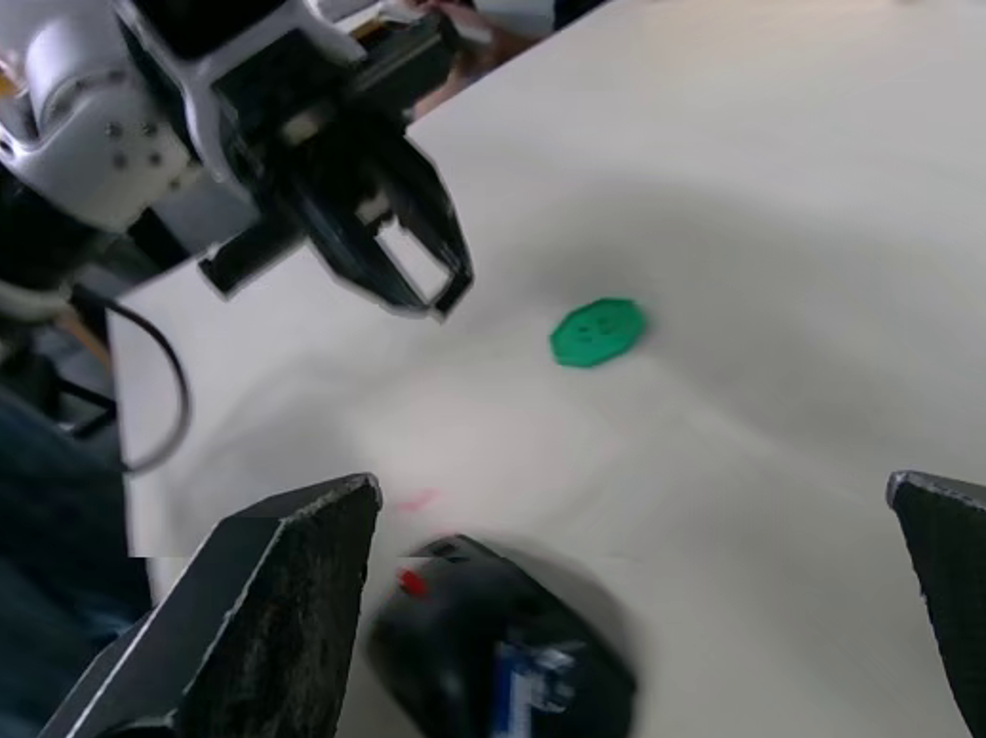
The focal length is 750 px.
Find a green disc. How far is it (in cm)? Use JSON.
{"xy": [598, 333], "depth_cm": 34.8}
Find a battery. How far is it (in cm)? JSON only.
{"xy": [518, 695], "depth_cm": 21.4}
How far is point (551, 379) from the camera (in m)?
0.348
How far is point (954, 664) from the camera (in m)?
0.088
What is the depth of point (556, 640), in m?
0.221
